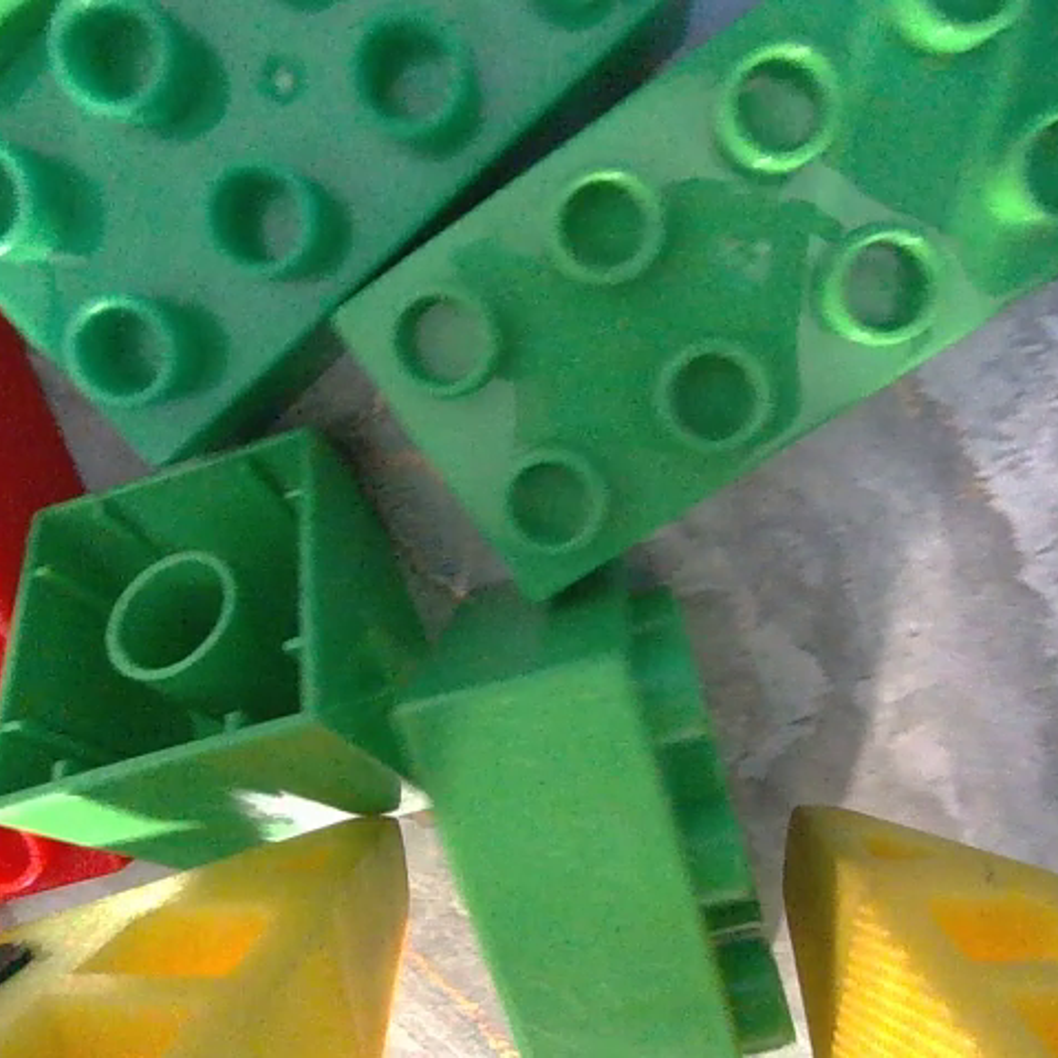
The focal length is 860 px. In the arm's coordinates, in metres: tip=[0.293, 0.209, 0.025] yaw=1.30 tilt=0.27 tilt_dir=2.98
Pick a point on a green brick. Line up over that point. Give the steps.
Green brick: at (574, 838)
Going straight down, the gripper lands at: (596, 855)
Offset right in the picture ≈ -0.001 m
Offset up in the picture ≈ 0.014 m
Picture right, in the arm's axes = (cos(yaw), sin(yaw)) = (cos(1.30), sin(1.30)) = (0.267, 0.964)
Picture up, in the arm's axes = (-sin(yaw), cos(yaw)) = (-0.964, 0.267)
Move = offset right × picture right + offset up × picture up = -0.001 × (0.267, 0.964) + 0.014 × (-0.964, 0.267) = (-0.014, 0.003) m
Target = tip + move = (0.293, 0.209) + (-0.014, 0.003) = (0.279, 0.212) m
Length of the move = √((-0.014)² + 0.003²) = 0.014 m
Lined up before the move (within 0.02 m)? 0.014 < 0.02, so yes
